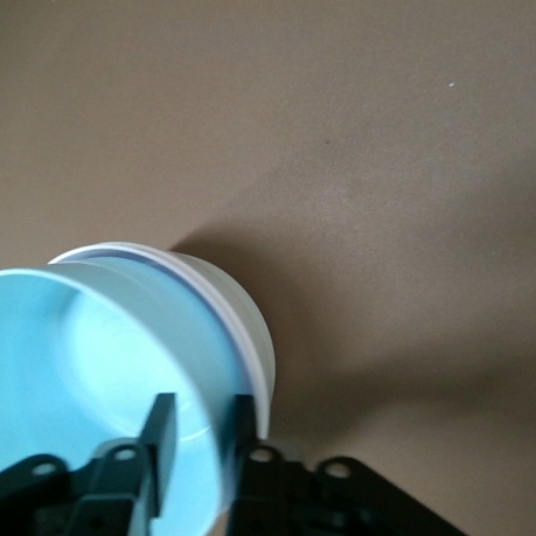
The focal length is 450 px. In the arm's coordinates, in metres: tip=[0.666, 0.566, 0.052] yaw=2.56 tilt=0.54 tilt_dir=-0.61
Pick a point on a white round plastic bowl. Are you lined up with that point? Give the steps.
White round plastic bowl: pixel (253, 325)
Spot straight below the gripper: (274, 375)
Offset right in the picture ≈ 0.001 m
Offset up in the picture ≈ 0.029 m
Picture right, in the arm's axes = (cos(yaw), sin(yaw)) = (cos(2.56), sin(2.56)) = (-0.836, 0.549)
Picture up, in the arm's axes = (-sin(yaw), cos(yaw)) = (-0.549, -0.836)
Move = offset right × picture right + offset up × picture up = 0.001 × (-0.836, 0.549) + 0.029 × (-0.549, -0.836) = (-0.017, -0.024) m
Goal = tip + move = (0.666, 0.566) + (-0.017, -0.024) = (0.649, 0.542) m
Length of the move = √((-0.017)² + (-0.024)²) = 0.029 m
Lined up (within 0.02 m)? 0.029 ≥ 0.02, so no
